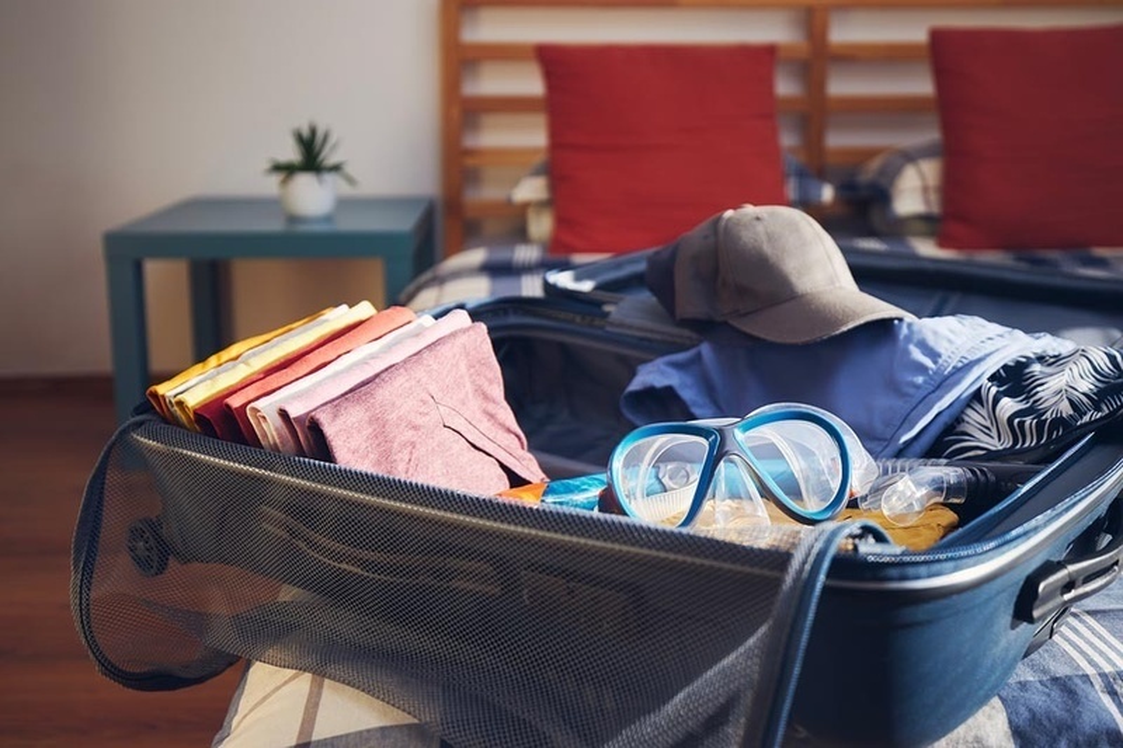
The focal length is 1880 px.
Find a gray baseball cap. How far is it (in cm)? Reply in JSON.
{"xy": [767, 278], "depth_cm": 193.9}
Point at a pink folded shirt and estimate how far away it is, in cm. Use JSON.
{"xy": [433, 421], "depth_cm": 164.6}
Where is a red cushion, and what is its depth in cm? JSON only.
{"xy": [656, 138], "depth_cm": 335.3}
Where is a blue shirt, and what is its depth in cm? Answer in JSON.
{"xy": [840, 378], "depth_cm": 182.4}
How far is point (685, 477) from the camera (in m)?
1.54
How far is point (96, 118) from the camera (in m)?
3.84
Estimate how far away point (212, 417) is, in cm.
157.1
